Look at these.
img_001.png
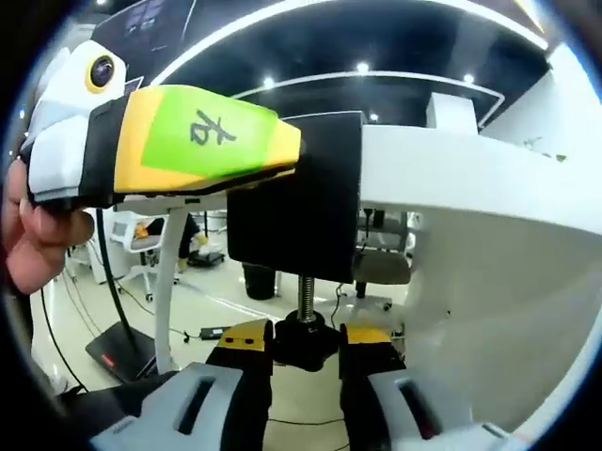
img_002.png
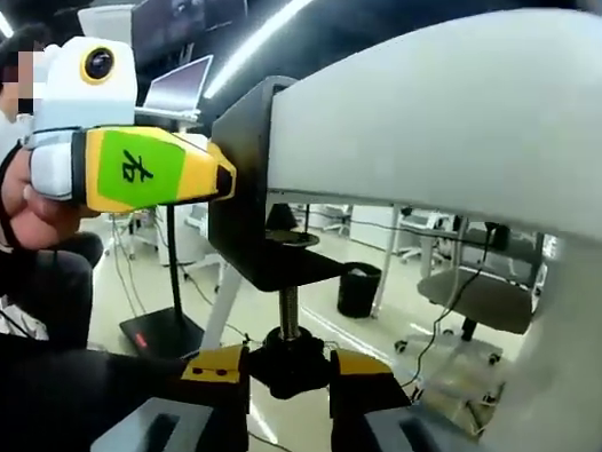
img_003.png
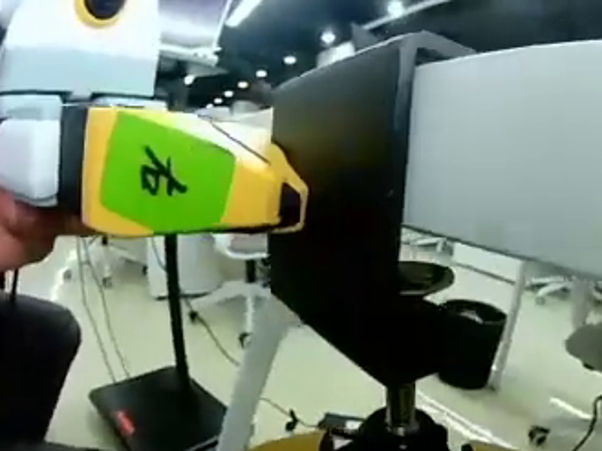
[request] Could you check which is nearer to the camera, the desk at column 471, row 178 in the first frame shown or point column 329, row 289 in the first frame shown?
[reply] the desk at column 471, row 178 in the first frame shown
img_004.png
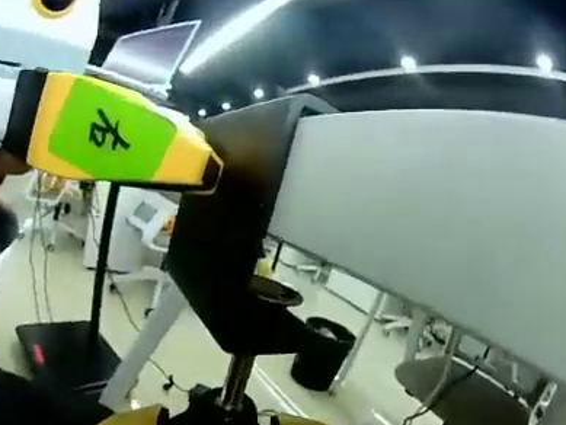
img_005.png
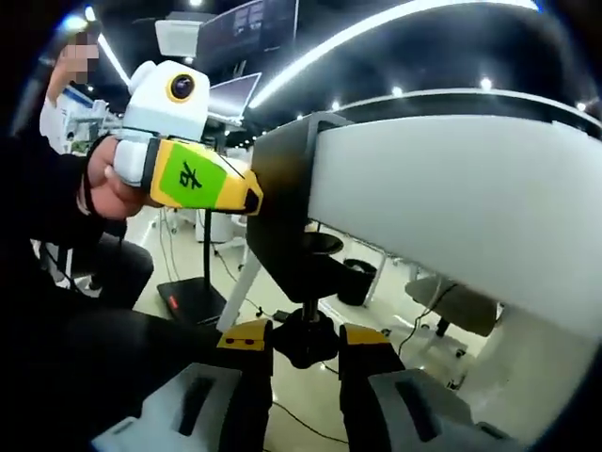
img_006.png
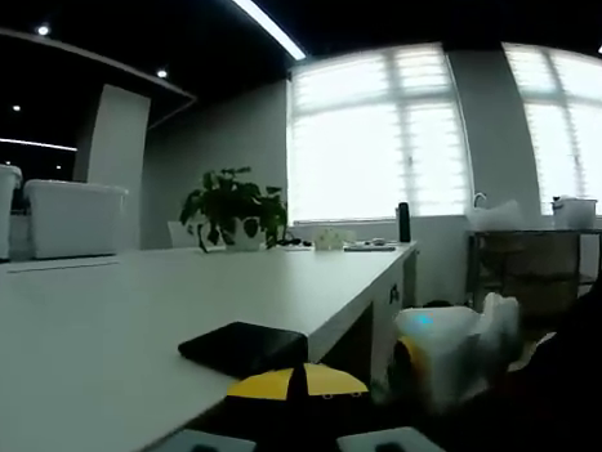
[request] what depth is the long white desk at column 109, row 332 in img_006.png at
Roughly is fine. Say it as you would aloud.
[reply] one hundred thirty-four millimetres
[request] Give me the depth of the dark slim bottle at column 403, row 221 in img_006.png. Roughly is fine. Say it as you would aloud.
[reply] one thousand four hundred fifty-three millimetres
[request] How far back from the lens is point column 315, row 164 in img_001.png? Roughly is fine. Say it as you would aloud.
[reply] fifty-seven millimetres
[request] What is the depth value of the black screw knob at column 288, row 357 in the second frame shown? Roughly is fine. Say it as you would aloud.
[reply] ninety-two millimetres
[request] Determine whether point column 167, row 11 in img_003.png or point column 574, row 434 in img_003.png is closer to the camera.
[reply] point column 167, row 11 in img_003.png
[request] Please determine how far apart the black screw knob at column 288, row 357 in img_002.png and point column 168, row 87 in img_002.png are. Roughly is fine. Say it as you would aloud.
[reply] nine hundred twenty-three millimetres
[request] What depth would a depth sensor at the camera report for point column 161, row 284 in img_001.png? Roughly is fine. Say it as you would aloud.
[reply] four hundred eighty-one millimetres
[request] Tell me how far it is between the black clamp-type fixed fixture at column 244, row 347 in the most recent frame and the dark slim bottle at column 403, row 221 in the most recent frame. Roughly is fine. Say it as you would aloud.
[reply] one thousand four hundred seventy-five millimetres
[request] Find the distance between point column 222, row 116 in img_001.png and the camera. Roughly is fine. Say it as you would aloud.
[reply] forty-two millimetres
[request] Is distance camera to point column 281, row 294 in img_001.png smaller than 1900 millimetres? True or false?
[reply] true
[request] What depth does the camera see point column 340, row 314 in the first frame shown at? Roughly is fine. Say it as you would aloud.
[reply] one thousand one hundred seventy-three millimetres
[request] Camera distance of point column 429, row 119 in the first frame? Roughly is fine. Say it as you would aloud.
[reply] two thousand six hundred thirty-six millimetres
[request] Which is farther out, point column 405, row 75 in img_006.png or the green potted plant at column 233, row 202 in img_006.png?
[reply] point column 405, row 75 in img_006.png
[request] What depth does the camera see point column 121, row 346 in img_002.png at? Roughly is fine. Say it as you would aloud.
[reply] seven hundred eighty-two millimetres
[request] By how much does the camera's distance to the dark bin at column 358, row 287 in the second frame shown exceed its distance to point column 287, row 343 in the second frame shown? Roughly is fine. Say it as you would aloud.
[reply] one thousand two hundred seventy-four millimetres
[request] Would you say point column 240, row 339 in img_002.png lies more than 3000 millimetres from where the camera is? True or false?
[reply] false
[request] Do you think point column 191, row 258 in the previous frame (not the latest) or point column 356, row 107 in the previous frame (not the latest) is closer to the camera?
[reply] point column 191, row 258 in the previous frame (not the latest)
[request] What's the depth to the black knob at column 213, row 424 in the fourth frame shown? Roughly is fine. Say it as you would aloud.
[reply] eighty millimetres
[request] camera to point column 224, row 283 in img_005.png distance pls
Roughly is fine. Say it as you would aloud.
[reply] one thousand two hundred fifty-nine millimetres
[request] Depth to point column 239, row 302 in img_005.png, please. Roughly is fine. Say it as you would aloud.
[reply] seven hundred sixteen millimetres
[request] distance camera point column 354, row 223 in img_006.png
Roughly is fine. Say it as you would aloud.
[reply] two thousand three hundred seventy-five millimetres
